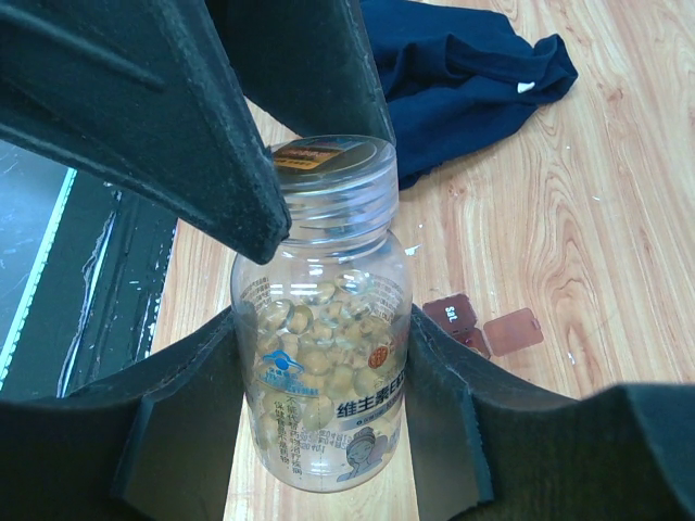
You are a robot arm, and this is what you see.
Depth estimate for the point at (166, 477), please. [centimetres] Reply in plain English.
The point at (166, 477) sits 7.7 centimetres from the camera.
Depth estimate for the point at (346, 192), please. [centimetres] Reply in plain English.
The point at (346, 192) sits 9.0 centimetres from the camera.
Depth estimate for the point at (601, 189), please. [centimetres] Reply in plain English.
The point at (601, 189) sits 41.2 centimetres from the camera.
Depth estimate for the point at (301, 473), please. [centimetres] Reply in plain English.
The point at (301, 473) sits 12.2 centimetres from the camera.
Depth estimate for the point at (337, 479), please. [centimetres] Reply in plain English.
The point at (337, 479) sits 12.2 centimetres from the camera.
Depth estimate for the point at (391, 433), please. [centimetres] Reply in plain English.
The point at (391, 433) sits 12.5 centimetres from the camera.
